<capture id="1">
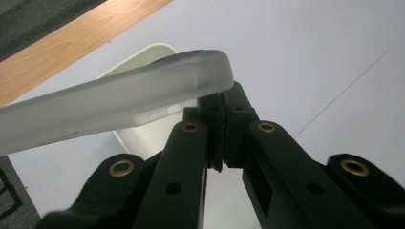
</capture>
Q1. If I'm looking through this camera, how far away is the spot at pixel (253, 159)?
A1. 8.0 centimetres

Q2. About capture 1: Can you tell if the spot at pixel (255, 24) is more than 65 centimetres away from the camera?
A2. no

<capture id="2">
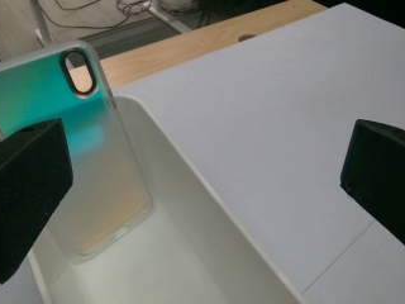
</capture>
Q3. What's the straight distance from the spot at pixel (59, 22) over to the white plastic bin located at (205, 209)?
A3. 202.4 centimetres

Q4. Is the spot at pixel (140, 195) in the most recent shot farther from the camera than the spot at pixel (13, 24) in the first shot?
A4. no

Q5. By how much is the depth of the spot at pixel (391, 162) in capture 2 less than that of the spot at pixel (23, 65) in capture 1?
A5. 26.4 centimetres

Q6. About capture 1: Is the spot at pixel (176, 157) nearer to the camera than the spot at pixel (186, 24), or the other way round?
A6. the spot at pixel (176, 157)

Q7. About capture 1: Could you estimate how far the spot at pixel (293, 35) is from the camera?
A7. 33.1 centimetres

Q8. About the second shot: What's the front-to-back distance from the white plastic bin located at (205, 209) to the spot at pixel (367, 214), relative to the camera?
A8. 9.1 centimetres

